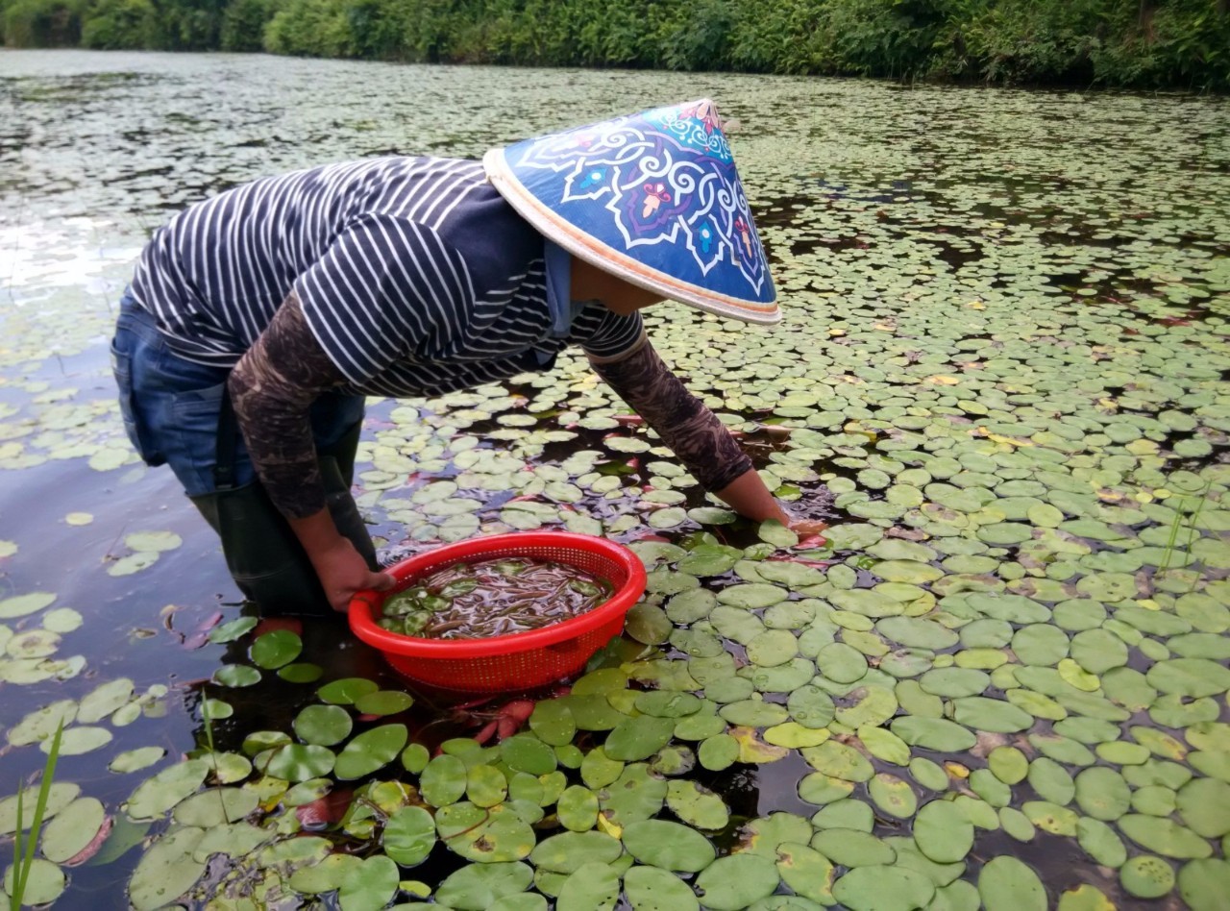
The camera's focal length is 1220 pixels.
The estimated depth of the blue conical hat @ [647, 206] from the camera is 136.3 cm.
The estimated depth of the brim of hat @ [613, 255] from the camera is 134.1 cm.
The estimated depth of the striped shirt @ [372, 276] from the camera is 136.7 cm.
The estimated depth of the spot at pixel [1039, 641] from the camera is 172.5 cm.
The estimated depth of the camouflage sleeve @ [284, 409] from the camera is 146.5 cm.
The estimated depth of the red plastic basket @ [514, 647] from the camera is 156.1 cm.
